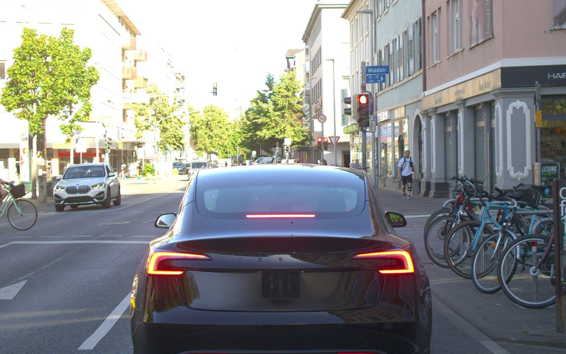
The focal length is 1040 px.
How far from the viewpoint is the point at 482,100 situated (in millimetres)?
31145

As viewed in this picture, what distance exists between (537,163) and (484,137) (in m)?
5.38

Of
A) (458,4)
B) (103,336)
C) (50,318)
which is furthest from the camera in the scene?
(458,4)

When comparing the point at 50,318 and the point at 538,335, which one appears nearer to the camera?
the point at 538,335

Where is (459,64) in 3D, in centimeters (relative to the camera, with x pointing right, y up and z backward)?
(590, 375, -3473)

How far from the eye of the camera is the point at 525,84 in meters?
27.1

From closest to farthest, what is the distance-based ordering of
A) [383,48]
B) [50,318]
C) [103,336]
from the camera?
[103,336]
[50,318]
[383,48]

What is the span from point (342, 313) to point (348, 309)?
0.28 ft

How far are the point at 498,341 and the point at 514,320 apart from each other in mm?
1046

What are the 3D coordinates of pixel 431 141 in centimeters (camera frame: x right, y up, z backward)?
(564, 132, -3930)

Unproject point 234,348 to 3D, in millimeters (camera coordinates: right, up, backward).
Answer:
(-268, -947, -5766)

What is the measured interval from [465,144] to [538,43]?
839 centimetres

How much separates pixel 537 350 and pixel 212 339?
3504 millimetres

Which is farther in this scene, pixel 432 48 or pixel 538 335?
pixel 432 48

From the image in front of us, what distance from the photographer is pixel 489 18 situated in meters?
29.7

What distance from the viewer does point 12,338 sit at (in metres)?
8.92

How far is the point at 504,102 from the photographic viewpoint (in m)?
28.0

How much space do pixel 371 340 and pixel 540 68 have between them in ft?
73.5

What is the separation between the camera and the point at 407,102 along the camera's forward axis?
153 ft

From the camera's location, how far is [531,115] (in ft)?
88.7

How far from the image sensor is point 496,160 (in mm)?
30115

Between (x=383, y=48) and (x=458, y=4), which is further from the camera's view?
(x=383, y=48)

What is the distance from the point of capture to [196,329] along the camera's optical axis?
5795mm
